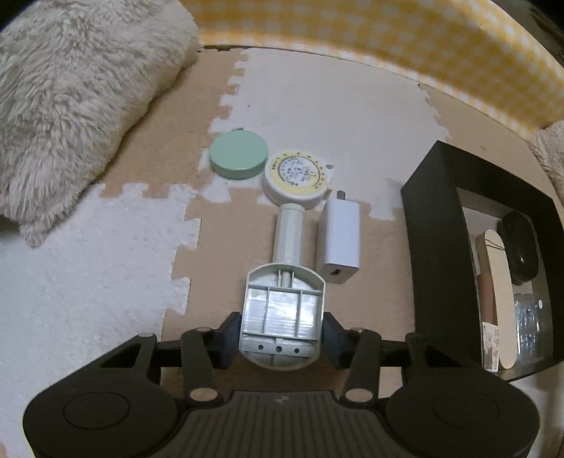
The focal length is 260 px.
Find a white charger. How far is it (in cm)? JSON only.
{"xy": [338, 243], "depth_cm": 15.7}
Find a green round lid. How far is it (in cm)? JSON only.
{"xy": [238, 159], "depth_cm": 20.0}
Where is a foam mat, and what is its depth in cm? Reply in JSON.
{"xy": [105, 282], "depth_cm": 16.4}
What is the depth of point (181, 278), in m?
0.17
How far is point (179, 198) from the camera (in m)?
0.20
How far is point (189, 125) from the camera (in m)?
0.23
